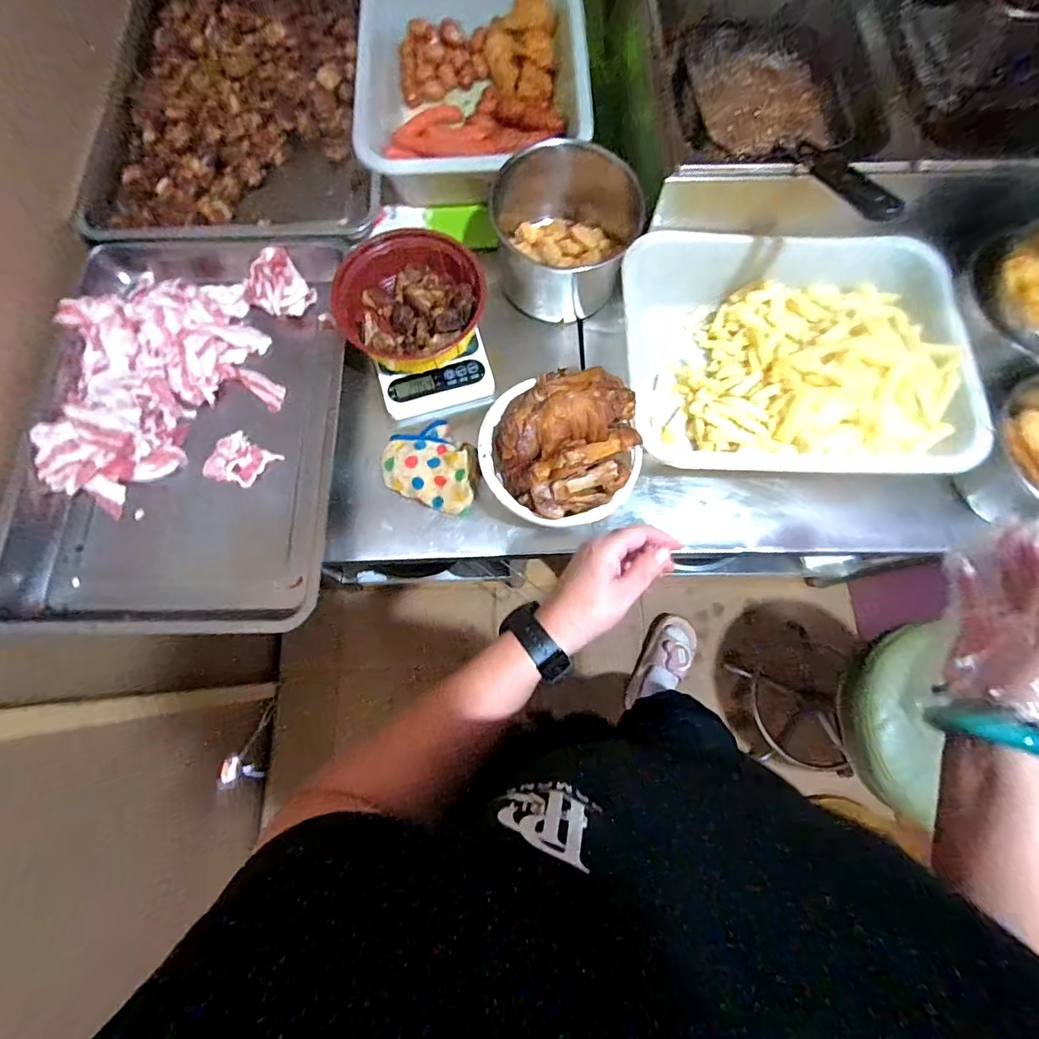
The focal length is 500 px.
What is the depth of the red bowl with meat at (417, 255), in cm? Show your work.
Opposite edges: (329, 300), (485, 300)
Physical size ≈ 18.7 cm
Apparent size = 485 − 329 = 156 px
Depth = focal length × physical size ÷ apparent size = 500 × 18.7 ÷ 156 = 59.9 cm
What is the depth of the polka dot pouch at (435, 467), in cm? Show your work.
Opposite edges: (381, 467), (477, 467)
Physical size ≈ 11.1 cm
Apparent size = 477 − 381 = 96 px
Depth = focal length × physical size ÷ apparent size = 500 × 11.1 ÷ 96 = 57.8 cm
